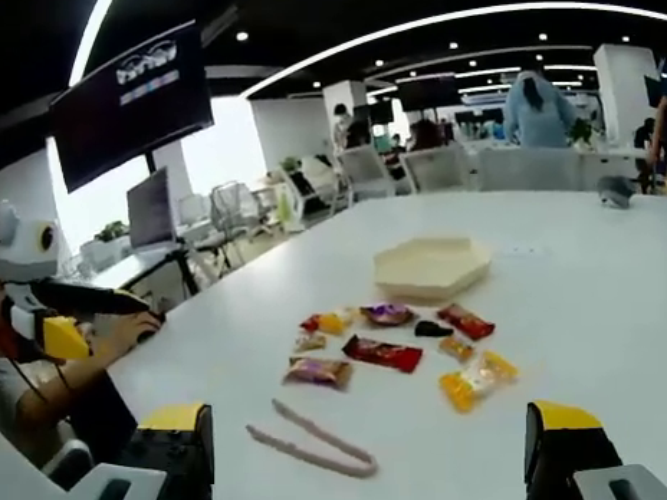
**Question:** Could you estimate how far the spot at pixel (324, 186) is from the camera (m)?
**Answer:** 3.483 m

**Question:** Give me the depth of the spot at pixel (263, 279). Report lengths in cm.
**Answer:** 70.3 cm

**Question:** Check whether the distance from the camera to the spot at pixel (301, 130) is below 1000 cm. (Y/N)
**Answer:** Y

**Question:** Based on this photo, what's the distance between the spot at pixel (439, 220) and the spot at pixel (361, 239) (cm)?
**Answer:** 22.5 cm

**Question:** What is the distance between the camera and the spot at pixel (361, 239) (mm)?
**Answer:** 814 mm

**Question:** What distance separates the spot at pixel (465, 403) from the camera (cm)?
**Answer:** 23.6 cm

